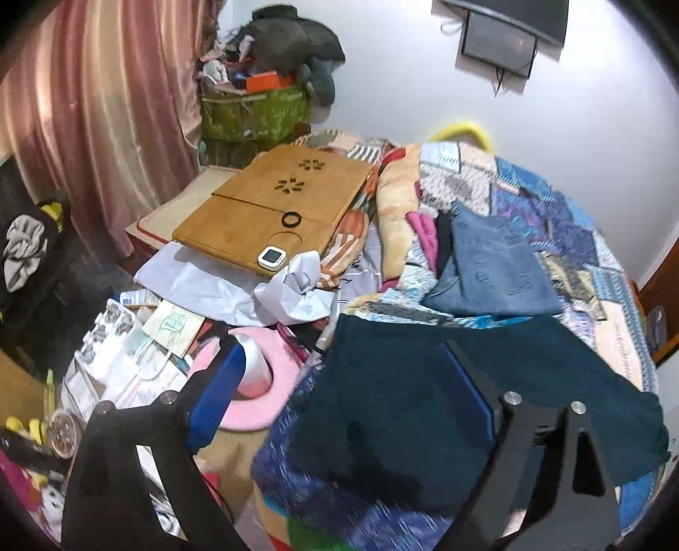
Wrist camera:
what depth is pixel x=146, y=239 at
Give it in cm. The depth is 68.7 centimeters.
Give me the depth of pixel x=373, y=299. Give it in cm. It's 36.7 centimeters away.
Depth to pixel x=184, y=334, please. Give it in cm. I'd estimate 44.1 centimeters.
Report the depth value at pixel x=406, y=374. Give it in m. It's 0.257 meters away.
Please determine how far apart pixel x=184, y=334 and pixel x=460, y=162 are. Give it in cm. About 85.6 centimeters.
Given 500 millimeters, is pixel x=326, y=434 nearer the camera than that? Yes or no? yes
